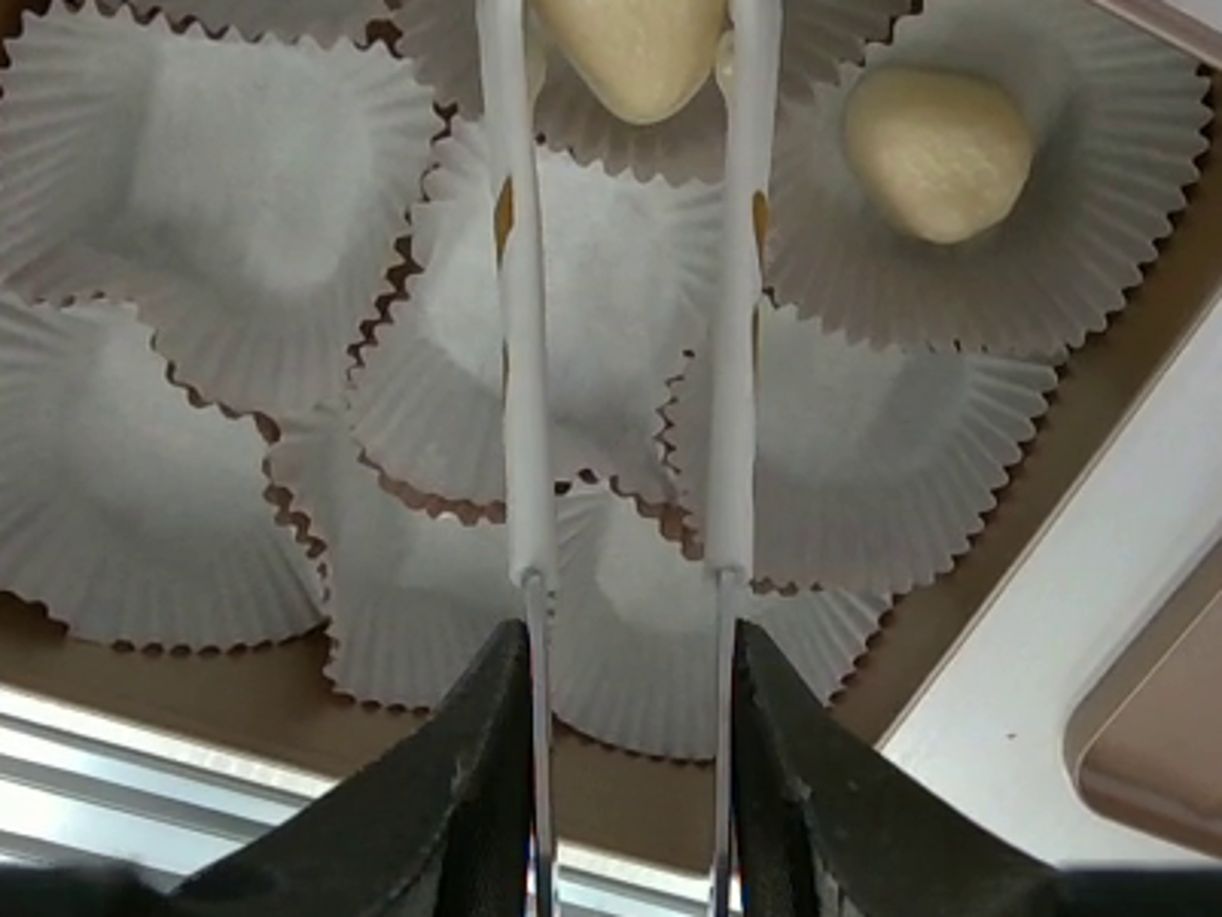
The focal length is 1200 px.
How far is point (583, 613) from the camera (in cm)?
25.2
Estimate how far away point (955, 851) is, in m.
0.08
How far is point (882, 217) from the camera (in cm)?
22.0
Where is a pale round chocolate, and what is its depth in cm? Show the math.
Pixel: (940, 147)
Endpoints: (846, 144), (1027, 170)
Size in pixels = √((1027 − 846)² + (170 − 144)²) = 183 px
Real size ≈ 3.2 cm
Distance = focal length × real size / size in pixels = 1200 × 3.2 / 183 = 21.0 cm
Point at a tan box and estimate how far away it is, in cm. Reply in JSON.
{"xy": [263, 705], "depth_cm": 24.0}
